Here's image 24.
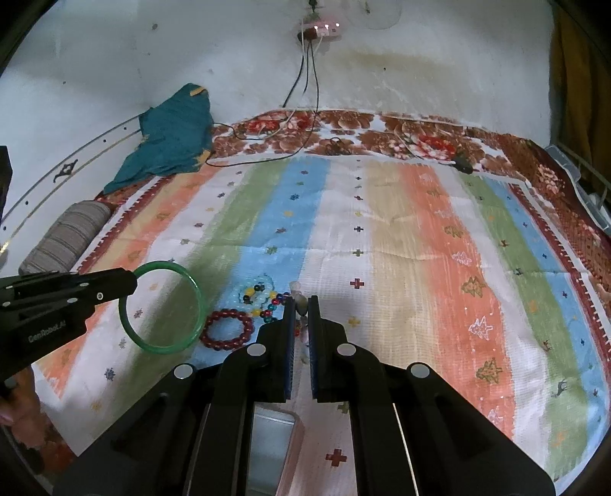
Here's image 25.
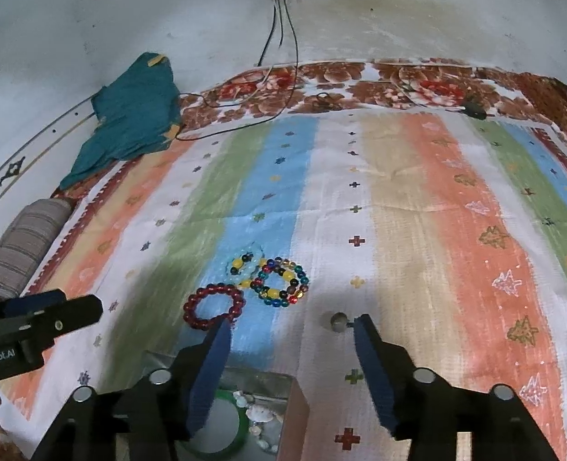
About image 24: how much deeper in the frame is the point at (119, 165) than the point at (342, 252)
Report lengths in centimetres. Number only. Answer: 43.3
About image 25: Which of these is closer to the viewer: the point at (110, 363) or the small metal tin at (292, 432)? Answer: small metal tin at (292, 432)
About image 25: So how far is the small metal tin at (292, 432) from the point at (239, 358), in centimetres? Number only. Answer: 11.6
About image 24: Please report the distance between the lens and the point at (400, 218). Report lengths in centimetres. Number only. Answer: 43.1
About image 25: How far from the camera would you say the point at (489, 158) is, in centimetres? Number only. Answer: 43.4
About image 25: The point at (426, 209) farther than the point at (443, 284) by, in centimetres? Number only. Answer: 8.8
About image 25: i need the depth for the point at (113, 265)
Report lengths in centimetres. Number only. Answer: 41.3
